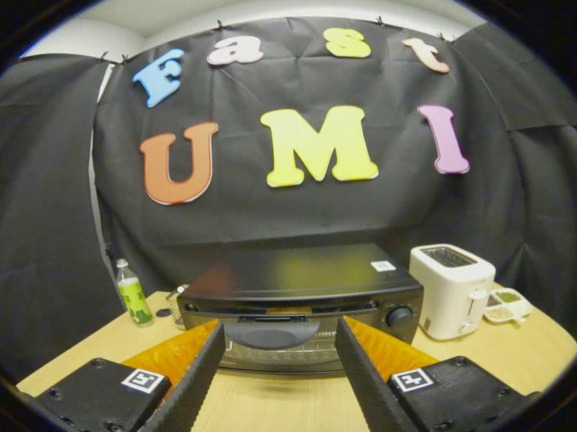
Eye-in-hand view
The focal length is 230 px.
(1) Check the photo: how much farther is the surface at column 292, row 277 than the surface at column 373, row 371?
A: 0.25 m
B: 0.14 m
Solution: A
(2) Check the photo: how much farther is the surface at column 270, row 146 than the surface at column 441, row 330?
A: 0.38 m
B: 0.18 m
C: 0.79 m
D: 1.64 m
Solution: A
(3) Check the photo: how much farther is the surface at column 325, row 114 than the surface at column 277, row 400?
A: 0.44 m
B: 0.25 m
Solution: A
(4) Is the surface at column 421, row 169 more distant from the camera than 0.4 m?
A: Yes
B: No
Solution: A
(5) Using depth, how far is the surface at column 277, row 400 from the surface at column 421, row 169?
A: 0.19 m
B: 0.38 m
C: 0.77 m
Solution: C
